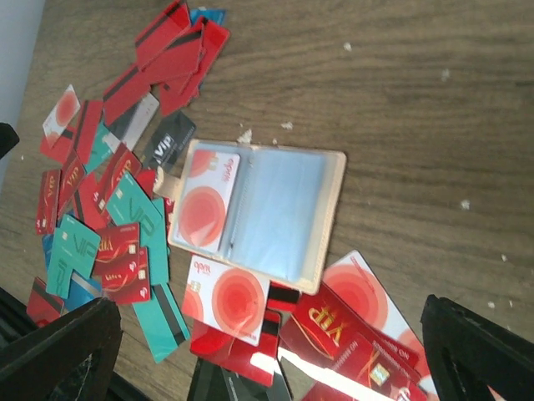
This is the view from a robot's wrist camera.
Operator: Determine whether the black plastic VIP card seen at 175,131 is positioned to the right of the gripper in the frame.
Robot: No
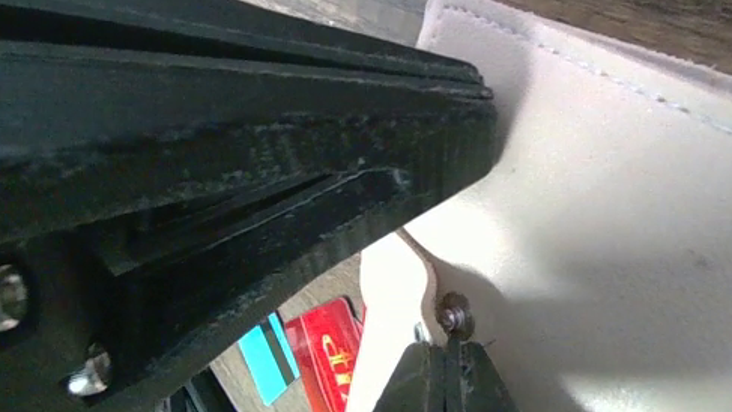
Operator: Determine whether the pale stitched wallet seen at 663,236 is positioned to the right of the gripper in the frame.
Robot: Yes
